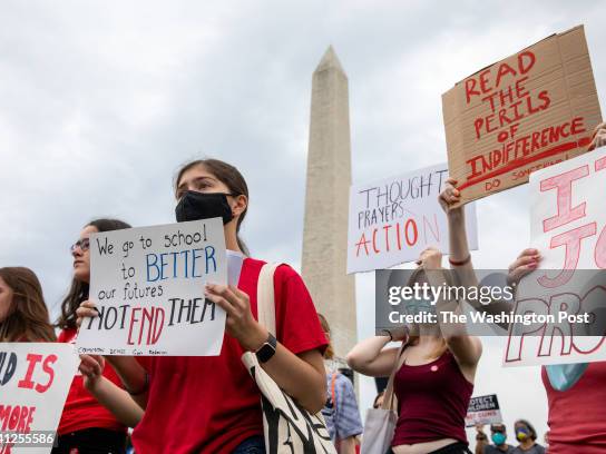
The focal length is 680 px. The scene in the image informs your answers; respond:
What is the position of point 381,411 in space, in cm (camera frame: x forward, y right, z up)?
(320, 37, -86)

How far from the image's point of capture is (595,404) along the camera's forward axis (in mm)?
2186

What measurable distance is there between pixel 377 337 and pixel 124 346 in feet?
6.29

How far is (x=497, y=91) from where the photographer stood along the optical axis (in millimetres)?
3021

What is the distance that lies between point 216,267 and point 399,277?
192 cm

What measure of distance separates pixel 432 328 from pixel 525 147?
100cm

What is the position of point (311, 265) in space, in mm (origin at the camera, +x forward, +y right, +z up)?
(14015, 172, -788)

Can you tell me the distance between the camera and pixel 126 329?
217cm

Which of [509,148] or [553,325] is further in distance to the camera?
[509,148]

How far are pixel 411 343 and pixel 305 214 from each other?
1104cm

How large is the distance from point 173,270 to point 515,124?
1.62 m

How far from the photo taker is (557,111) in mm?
2716

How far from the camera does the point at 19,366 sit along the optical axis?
313 centimetres

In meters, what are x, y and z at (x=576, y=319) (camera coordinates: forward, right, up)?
(1.97, 0.79, -0.27)

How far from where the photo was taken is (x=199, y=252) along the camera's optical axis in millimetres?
2074

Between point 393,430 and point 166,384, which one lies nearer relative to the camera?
point 166,384

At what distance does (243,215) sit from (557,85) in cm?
138

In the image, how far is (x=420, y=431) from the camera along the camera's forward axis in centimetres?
295

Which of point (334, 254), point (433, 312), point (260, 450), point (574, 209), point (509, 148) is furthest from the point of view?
point (334, 254)

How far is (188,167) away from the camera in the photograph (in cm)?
246

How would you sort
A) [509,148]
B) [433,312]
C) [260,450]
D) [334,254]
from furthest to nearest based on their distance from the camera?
[334,254], [433,312], [509,148], [260,450]

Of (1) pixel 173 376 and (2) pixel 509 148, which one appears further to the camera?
(2) pixel 509 148

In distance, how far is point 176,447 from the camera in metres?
1.96
